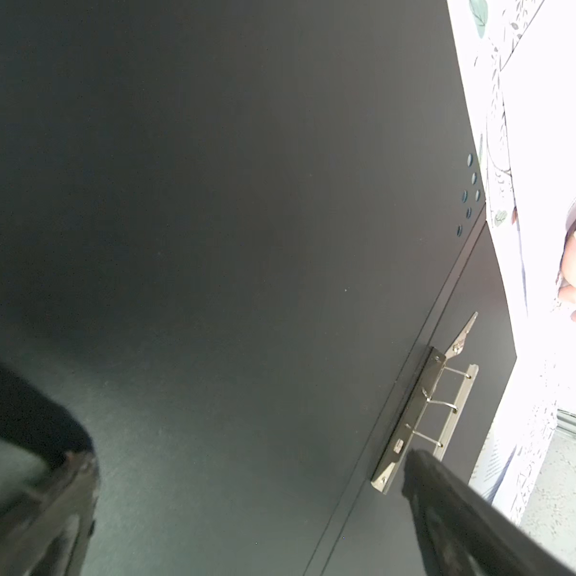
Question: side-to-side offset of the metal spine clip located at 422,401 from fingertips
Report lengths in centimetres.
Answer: Right: 12 centimetres

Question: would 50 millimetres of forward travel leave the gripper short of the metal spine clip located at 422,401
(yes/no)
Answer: Yes

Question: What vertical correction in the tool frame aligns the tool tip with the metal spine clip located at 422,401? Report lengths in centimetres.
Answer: Down: 8 centimetres

